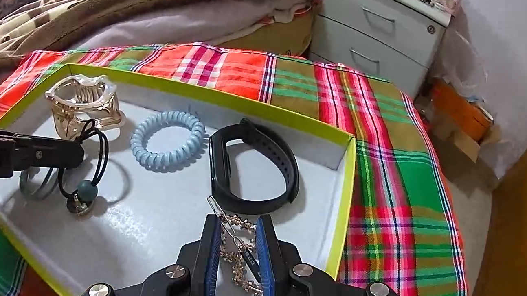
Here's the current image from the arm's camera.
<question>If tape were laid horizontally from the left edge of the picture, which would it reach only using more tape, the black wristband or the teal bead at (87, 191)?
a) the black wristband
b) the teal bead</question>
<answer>a</answer>
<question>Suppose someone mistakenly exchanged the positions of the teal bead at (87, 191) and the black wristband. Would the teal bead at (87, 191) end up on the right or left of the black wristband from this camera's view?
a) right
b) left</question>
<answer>a</answer>
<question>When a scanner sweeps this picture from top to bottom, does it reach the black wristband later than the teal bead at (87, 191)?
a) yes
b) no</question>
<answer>b</answer>
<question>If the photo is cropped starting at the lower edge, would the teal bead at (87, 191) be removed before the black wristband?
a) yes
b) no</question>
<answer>a</answer>
